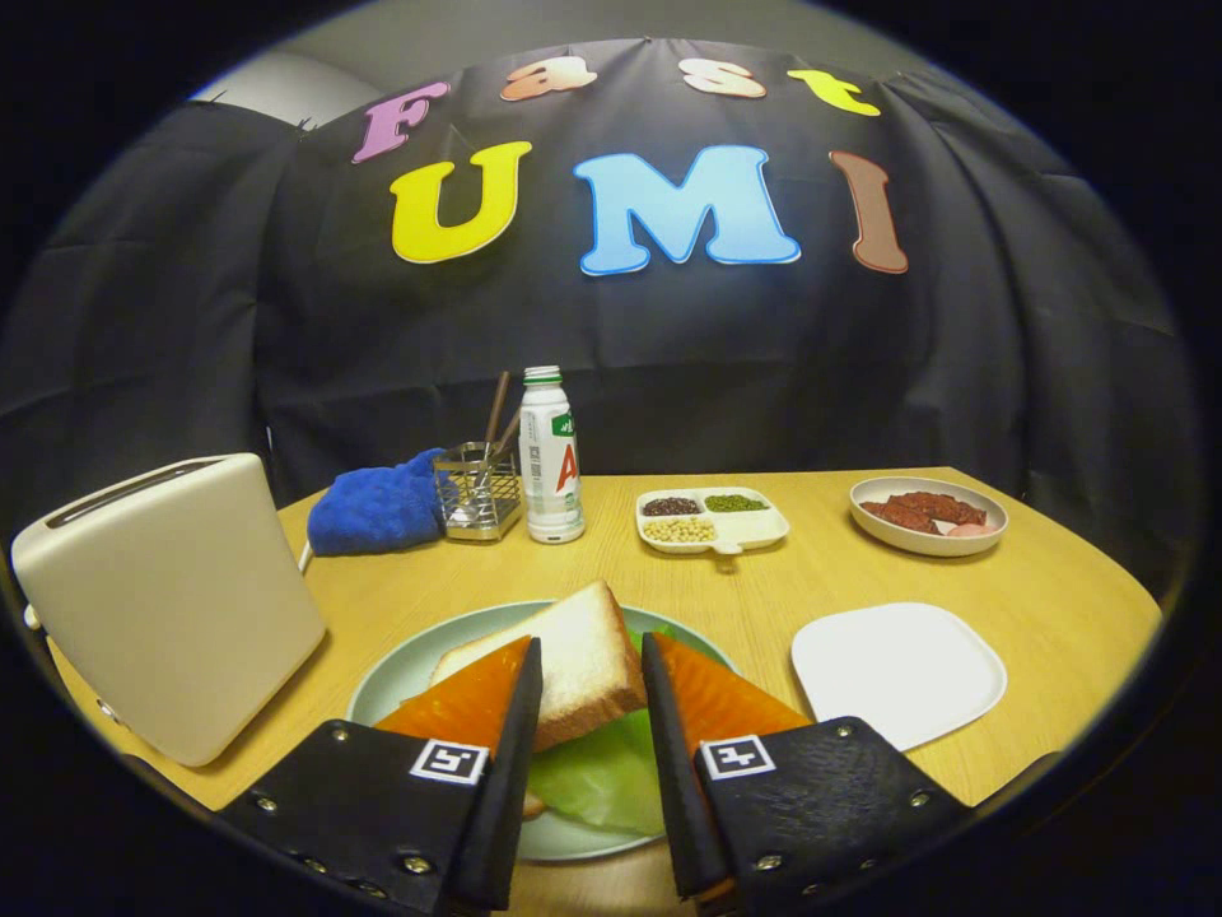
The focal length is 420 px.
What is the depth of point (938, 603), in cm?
24.4
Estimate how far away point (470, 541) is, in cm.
46.9
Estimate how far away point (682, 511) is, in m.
0.485
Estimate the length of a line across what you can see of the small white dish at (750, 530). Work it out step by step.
Real size ≈ 17.2 cm
Opposite edges: (635, 520), (786, 520)
Size in the image = 786 - 635 = 151 px
